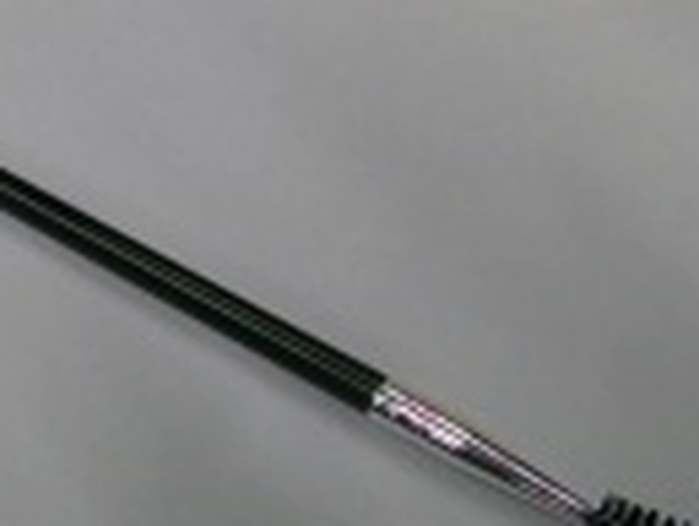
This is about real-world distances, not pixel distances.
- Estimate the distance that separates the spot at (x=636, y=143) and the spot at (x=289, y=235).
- 2.2in
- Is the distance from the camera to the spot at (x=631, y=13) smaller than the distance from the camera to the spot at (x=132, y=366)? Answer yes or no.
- no
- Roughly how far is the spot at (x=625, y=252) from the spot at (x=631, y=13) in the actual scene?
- 1.8in
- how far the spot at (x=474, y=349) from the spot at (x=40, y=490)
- 2.5in
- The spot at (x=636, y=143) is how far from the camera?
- 7.3in
